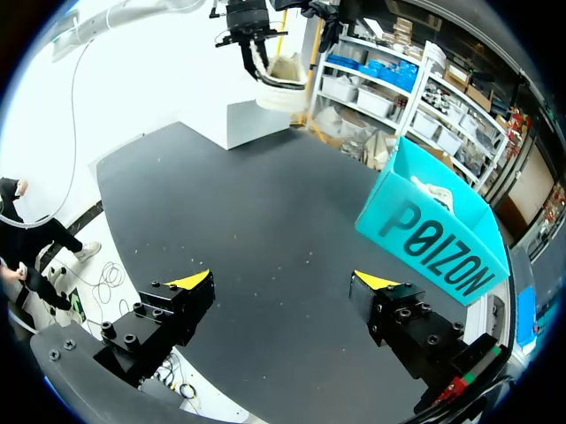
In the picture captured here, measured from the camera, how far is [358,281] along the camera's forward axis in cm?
10.3

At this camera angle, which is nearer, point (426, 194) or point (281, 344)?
point (281, 344)

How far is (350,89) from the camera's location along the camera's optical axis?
1.719 m

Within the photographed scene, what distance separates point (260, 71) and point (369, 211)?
12.95 inches

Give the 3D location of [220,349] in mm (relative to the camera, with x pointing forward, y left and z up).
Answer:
(193, 87, -190)

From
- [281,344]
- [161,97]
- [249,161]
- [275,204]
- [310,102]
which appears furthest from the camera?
[310,102]

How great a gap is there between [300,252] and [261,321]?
13.9cm

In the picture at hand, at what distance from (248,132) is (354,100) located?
1.994m

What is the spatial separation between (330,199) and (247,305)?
0.971 ft

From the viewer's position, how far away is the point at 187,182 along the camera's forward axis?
0.397 metres

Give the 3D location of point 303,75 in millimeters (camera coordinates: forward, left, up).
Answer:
(271, -35, 242)

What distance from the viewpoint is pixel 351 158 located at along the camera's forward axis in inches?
23.04

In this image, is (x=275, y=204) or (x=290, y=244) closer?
(x=290, y=244)

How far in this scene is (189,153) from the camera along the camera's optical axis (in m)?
0.481

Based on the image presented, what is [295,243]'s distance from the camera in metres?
0.332

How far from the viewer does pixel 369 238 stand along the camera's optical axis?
36.2 centimetres

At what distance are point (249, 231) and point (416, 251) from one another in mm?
331

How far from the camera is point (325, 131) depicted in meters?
2.374

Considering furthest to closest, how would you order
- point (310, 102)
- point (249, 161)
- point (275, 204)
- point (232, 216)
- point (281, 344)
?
point (310, 102)
point (249, 161)
point (275, 204)
point (232, 216)
point (281, 344)

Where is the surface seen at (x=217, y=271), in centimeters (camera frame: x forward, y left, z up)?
(27.2, 10.7, -9.7)

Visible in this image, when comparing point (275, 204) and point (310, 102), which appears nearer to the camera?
point (275, 204)

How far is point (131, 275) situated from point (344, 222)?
0.433 m

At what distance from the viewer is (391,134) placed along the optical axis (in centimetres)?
187.4
